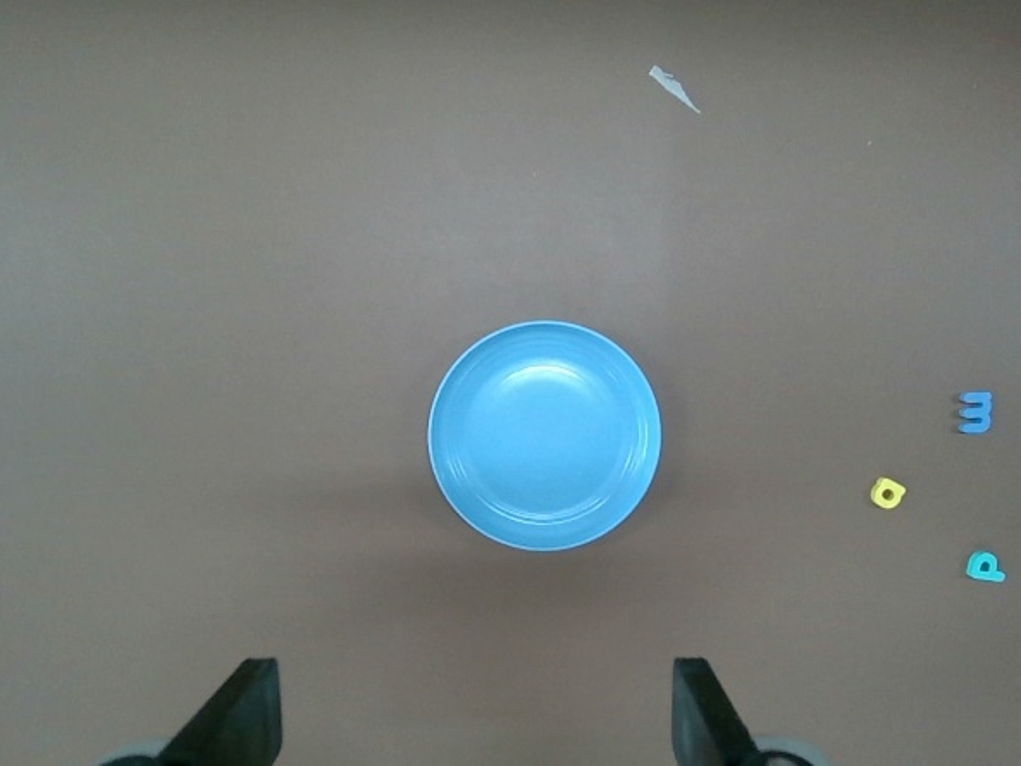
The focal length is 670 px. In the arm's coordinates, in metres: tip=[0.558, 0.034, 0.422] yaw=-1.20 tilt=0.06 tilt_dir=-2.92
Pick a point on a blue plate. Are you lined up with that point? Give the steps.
Blue plate: pixel (543, 438)
Going straight down, the gripper lands at: (513, 420)
Offset right in the picture ≈ 0.026 m
Offset up in the picture ≈ -0.016 m
Picture right, in the arm's axes = (cos(yaw), sin(yaw)) = (cos(-1.20), sin(-1.20)) = (0.362, -0.932)
Picture up, in the arm's axes = (-sin(yaw), cos(yaw)) = (0.932, 0.362)
Move = offset right · picture right + offset up · picture up = 0.026 · (0.362, -0.932) + (-0.016) · (0.932, 0.362) = (-0.006, -0.030) m
New position = tip + move = (0.558, 0.034) + (-0.006, -0.030) = (0.552, 0.004) m
Length of the move = √((-0.006)² + (-0.030)²) = 0.031 m
Lined up (within 0.02 m)? 0.031 ≥ 0.02, so no
